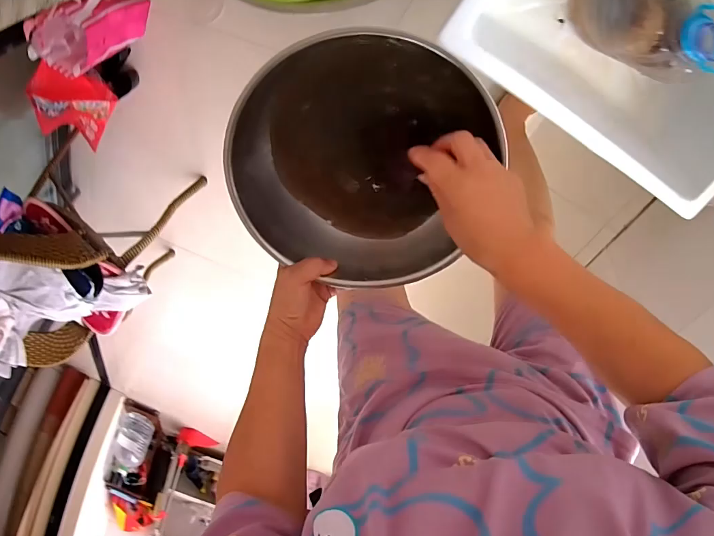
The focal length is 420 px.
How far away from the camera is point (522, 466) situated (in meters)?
0.21

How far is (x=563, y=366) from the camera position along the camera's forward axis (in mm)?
463

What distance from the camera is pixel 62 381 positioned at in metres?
2.35

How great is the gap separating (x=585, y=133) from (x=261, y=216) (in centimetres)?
41.5

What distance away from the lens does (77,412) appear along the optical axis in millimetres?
2068

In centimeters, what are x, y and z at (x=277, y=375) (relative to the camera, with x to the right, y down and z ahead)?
(-8.4, 11.0, 42.0)

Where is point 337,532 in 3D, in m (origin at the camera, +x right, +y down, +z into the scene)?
(-0.014, 0.139, 0.190)

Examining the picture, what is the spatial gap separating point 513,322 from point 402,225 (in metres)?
0.21

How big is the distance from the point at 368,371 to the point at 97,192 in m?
1.12

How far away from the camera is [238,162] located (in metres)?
0.43

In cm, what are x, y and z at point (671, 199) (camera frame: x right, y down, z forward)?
(45.7, -10.9, 48.2)

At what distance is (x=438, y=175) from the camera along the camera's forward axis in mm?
351

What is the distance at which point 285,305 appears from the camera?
0.46 meters

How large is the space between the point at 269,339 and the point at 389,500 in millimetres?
273

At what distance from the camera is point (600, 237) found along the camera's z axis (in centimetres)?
109.3

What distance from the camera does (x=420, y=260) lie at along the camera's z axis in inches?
19.55
